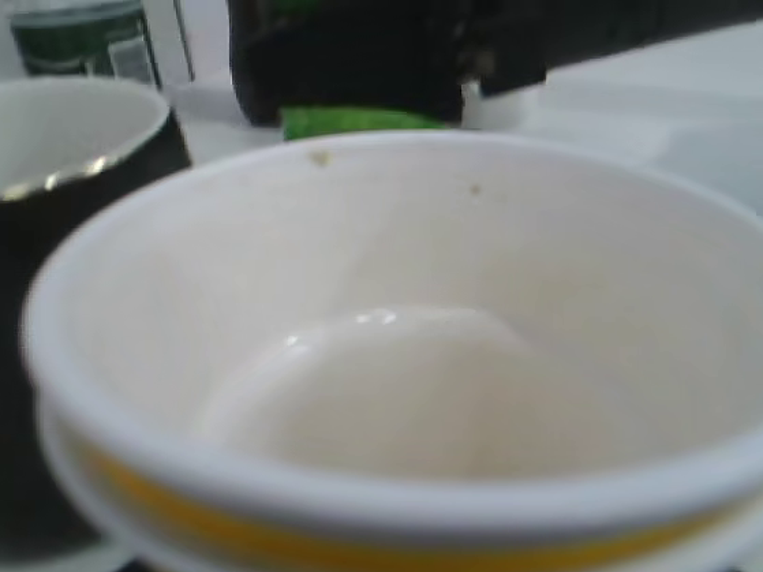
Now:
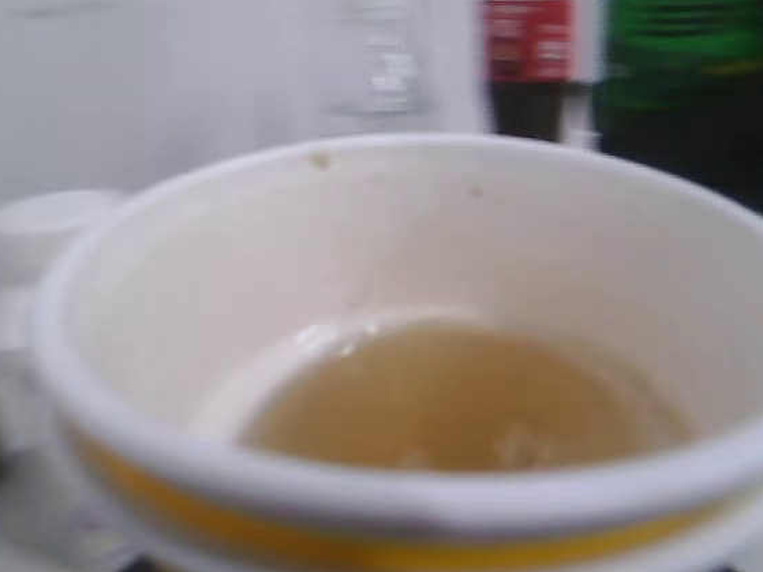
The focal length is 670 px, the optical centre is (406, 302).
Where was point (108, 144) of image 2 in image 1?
out of view
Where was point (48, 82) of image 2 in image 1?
out of view
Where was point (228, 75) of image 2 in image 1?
out of view
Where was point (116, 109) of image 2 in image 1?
out of view
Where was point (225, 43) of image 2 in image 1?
out of view
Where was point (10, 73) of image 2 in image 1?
out of view
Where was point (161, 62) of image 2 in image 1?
out of view
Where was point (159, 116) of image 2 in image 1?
out of view
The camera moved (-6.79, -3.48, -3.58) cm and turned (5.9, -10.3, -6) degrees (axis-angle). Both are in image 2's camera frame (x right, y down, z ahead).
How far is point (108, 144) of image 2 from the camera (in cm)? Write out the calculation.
Match in image 1: out of view, so can't triangulate
Depth ≈ 36.0 cm
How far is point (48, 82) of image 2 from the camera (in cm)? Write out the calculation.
Match in image 1: out of view, so can't triangulate
Depth ≈ 33.5 cm
